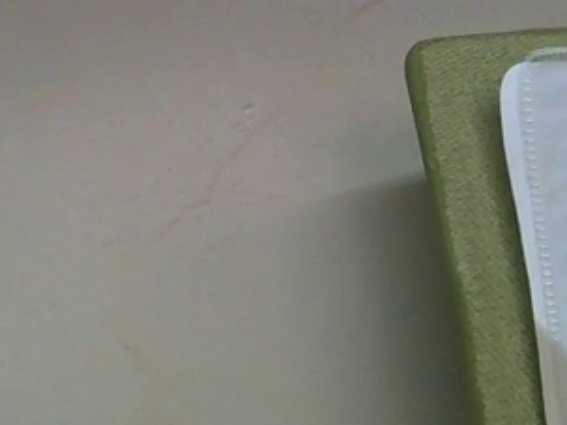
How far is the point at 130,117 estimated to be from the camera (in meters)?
0.118

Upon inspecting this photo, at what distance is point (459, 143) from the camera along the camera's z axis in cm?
12.0

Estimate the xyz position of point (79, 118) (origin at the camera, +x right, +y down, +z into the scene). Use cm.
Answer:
(-3.3, -1.5, 11.8)

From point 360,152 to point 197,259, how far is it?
0.104 ft

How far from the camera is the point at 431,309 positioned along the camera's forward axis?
0.389 ft

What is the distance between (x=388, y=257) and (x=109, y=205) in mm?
45

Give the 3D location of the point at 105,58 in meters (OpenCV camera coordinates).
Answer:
(-0.029, -0.025, 0.119)

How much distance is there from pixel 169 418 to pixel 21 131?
0.166 ft

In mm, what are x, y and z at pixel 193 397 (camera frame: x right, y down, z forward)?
(-14, 29, 115)

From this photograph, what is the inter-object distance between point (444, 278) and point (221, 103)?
1.81 inches

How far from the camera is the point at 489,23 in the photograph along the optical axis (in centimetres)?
12.5

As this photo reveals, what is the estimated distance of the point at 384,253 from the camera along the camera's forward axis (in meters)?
0.119

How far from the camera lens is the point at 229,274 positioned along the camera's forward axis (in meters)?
0.117

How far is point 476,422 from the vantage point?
11.4 centimetres

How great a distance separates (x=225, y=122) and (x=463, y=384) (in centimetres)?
5.7

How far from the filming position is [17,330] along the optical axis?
11.4 cm

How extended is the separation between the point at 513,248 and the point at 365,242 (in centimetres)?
2.3

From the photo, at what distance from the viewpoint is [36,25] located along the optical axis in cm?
11.9
